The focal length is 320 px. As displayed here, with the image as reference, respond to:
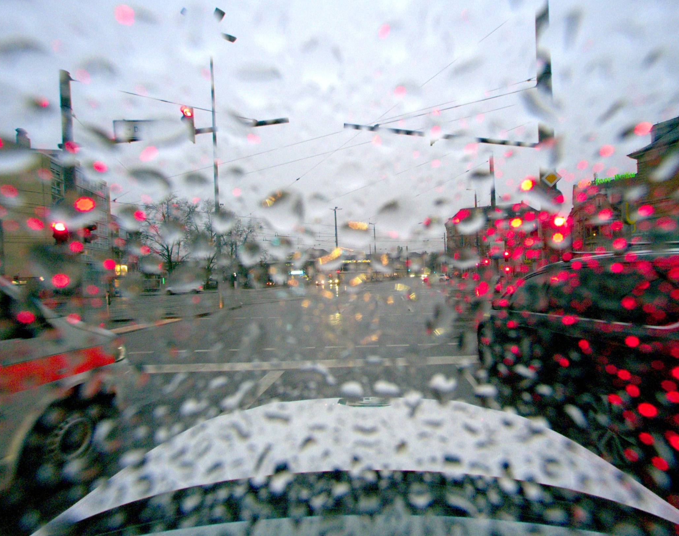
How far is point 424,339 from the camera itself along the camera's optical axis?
24.6ft

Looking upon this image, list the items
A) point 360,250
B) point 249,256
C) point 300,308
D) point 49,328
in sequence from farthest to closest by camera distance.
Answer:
point 249,256, point 360,250, point 300,308, point 49,328

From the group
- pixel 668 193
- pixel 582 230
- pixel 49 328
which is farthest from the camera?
pixel 668 193

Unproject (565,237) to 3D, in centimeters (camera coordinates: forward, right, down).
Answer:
(909, 672, -88)

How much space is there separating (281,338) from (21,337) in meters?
6.15

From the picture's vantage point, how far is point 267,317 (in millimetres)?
12986

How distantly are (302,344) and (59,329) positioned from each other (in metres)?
5.11

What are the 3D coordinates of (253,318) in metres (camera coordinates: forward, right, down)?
(12.75, -3.33, 1.98)

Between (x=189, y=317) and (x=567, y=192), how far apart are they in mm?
13883

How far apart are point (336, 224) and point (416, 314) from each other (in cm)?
4628

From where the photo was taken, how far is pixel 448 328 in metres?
9.05

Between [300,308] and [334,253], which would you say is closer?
[300,308]

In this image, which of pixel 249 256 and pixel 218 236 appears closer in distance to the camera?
pixel 218 236

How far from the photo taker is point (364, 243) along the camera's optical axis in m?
57.2

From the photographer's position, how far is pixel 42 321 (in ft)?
7.66

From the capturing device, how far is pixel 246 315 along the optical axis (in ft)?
46.0

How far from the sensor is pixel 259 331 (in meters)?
9.64

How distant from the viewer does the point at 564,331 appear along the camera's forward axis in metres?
2.87

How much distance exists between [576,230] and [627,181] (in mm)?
1652

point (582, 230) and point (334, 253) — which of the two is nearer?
point (582, 230)

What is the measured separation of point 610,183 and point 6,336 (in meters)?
11.8

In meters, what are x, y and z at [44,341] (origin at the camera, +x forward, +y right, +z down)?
(2.37, -2.06, 0.51)

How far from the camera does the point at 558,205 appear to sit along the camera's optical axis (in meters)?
9.08
